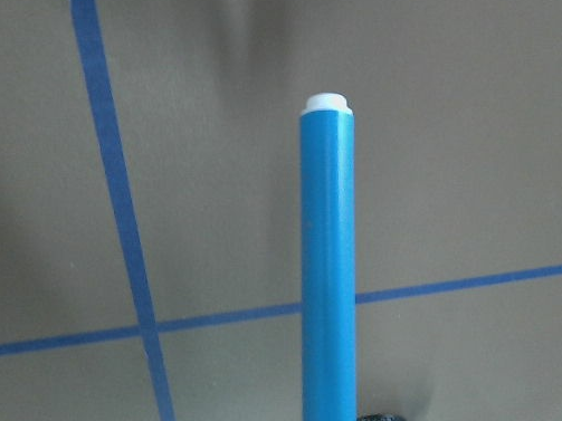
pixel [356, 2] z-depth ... 0.22 meters
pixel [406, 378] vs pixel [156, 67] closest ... Pixel [156, 67]
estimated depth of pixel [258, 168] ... 0.27 meters
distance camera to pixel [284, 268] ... 0.32 meters
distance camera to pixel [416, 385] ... 0.44 meters
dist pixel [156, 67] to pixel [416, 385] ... 0.35 meters
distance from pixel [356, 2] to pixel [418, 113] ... 0.07 meters
